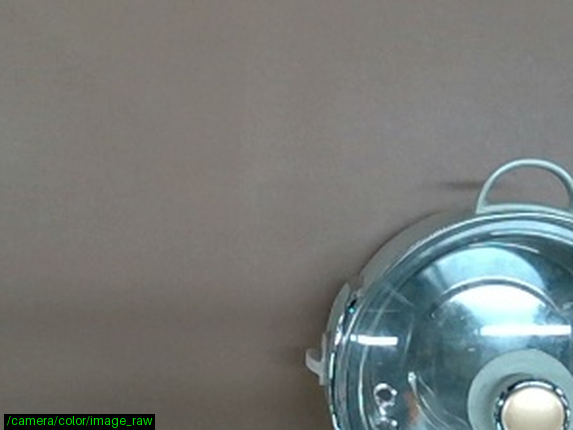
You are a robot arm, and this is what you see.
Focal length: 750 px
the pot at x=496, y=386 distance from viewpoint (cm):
44.2
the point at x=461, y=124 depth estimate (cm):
61.0
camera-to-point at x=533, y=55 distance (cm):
60.4
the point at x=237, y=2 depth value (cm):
63.0
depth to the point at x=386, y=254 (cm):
54.2
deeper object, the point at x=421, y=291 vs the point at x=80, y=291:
point at x=80, y=291
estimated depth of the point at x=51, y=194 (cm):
64.7
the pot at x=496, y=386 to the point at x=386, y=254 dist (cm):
13.7
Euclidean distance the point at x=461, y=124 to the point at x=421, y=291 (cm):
14.8
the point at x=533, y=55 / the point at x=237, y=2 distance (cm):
24.5
